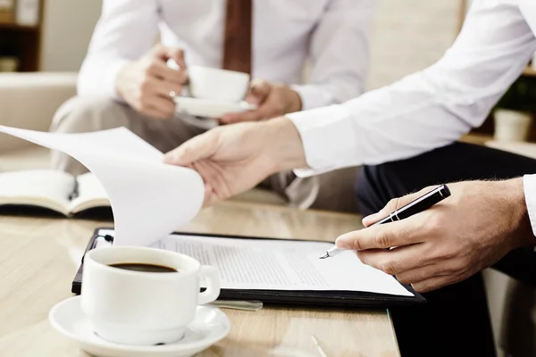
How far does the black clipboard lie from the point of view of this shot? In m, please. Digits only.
1.051
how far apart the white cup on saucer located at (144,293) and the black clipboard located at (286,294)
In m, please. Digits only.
0.206
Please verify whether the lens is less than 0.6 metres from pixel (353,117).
no
